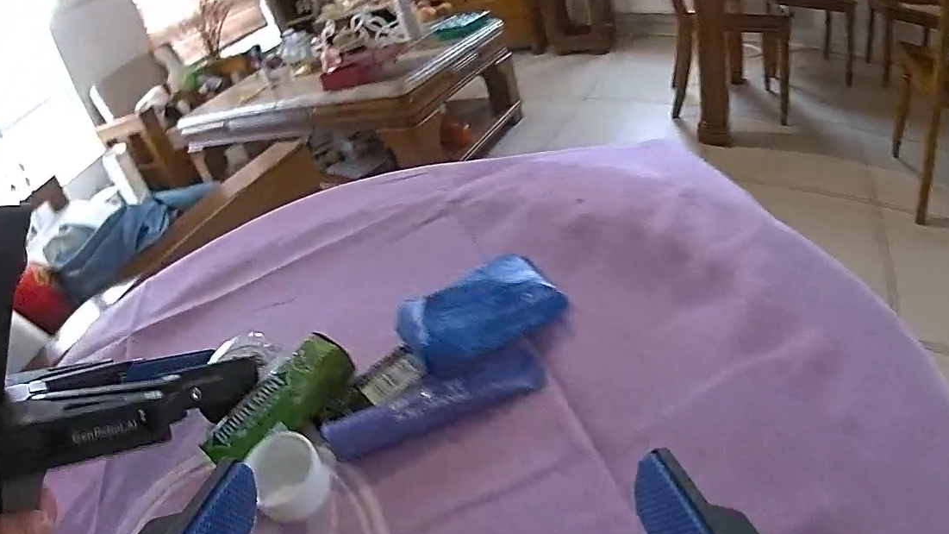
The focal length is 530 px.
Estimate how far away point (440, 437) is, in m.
0.215
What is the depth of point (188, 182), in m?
2.599
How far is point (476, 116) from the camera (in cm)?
207.3
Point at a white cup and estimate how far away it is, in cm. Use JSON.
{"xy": [292, 476], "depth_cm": 21.4}
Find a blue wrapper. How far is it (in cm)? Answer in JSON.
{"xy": [474, 317], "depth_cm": 23.9}
